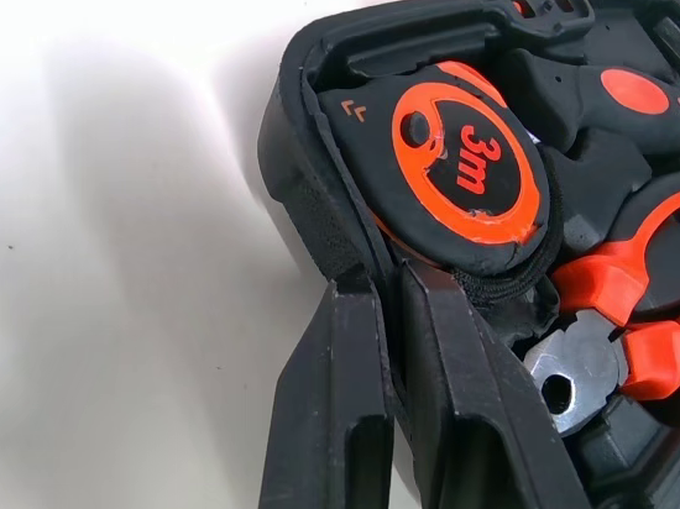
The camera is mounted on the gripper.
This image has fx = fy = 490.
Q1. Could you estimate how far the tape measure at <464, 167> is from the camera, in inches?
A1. approx. 4.5 in

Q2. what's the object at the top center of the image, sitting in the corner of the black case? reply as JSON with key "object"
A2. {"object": "tape measure"}

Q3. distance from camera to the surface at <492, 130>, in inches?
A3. approx. 4.9 in

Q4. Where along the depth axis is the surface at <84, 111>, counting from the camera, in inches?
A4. approx. 4.5 in

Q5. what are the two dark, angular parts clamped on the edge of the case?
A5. gripper fingers

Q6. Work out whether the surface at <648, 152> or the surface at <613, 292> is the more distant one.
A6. the surface at <648, 152>

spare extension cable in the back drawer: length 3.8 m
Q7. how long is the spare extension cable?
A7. The spare extension cable is 3.8 m long.

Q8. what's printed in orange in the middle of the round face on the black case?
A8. 3m

